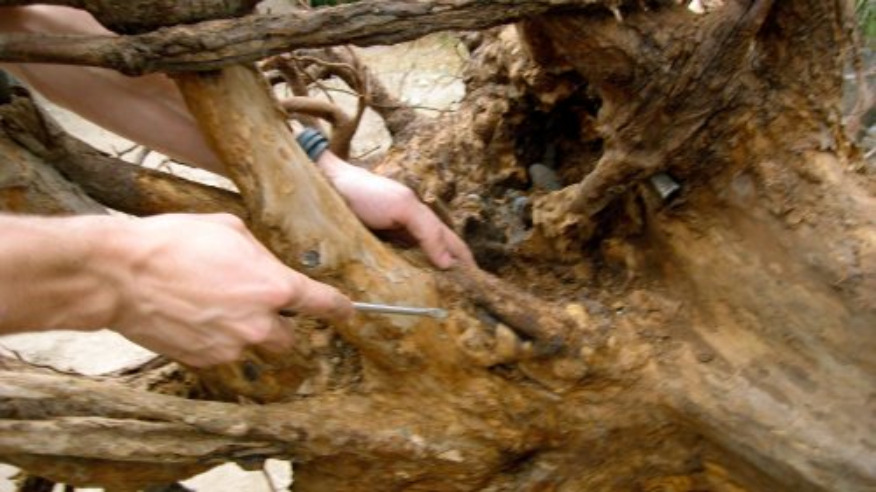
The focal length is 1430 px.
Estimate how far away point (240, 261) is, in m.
0.77
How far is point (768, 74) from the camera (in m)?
0.93
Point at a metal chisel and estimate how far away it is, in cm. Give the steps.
Location: (389, 310)
Edges: (281, 310), (445, 312)
Span in pixels = √((445 - 281)² + (312 - 310)²) = 164 px
Actual span ≈ 10.0 cm
Distance = focal length · actual span / span in pixels = 1430 · 10.0 / 164 = 87.2 cm
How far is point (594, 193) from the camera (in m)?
0.95
